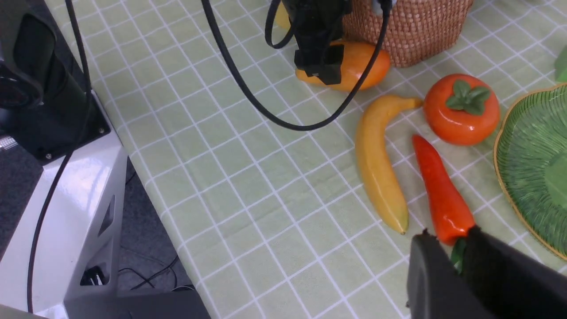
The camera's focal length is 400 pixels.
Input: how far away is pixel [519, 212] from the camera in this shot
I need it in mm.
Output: Close to 436 millimeters.
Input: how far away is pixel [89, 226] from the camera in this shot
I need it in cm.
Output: The depth is 52.5 centimeters.
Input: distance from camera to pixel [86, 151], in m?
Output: I'd say 0.531 meters.
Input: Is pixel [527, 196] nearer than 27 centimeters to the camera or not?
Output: No.
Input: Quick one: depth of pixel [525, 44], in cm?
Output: 59.1 centimeters or so.
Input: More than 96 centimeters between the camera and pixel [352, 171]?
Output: No.
